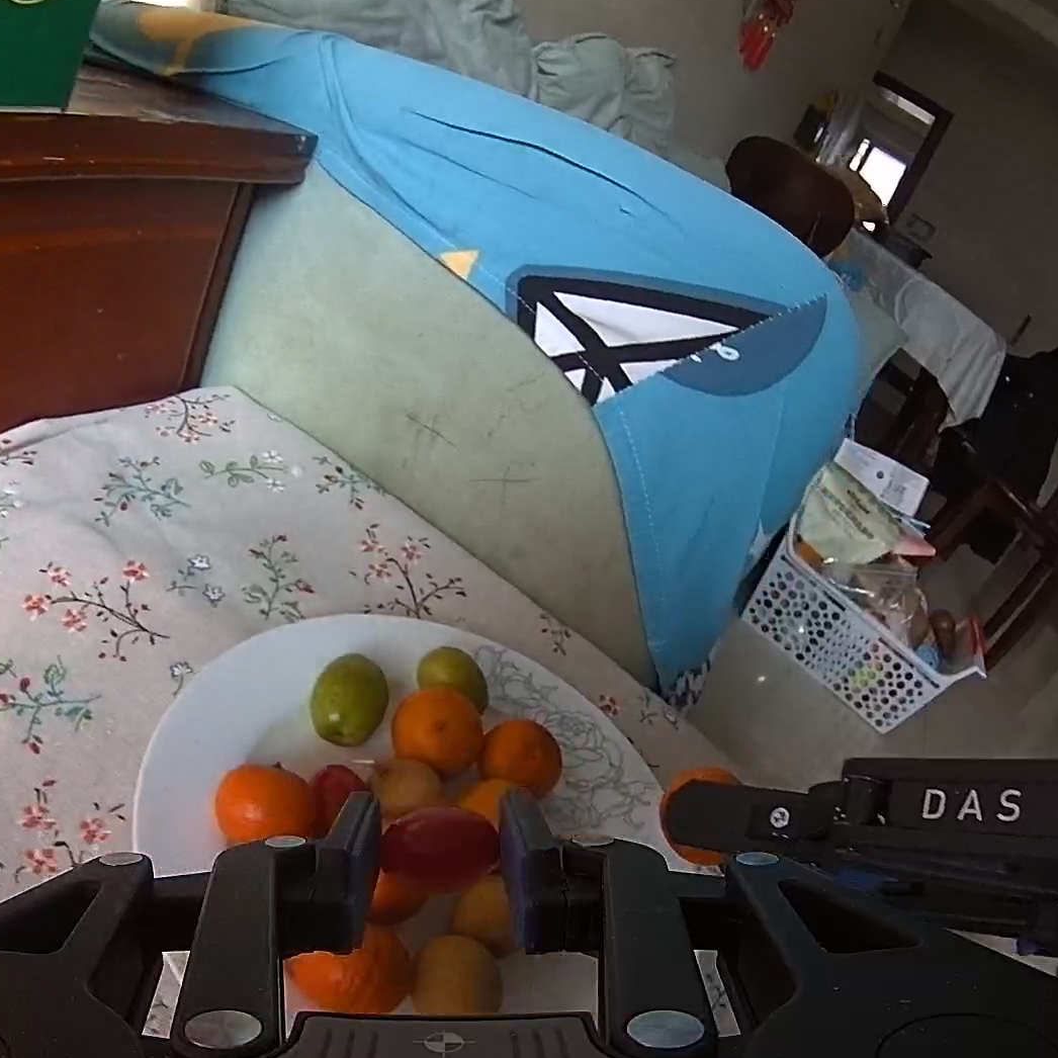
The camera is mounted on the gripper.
**Question:** Would cropping away the right half of the photo leave the green fruit seen at (x=352, y=688) in it?
**Answer:** yes

**Question:** Would the green fruit seen at (x=352, y=688) lead if the red cherry tomato seen at (x=442, y=848) and the green fruit seen at (x=352, y=688) got reeled in toward the camera together?
**Answer:** no

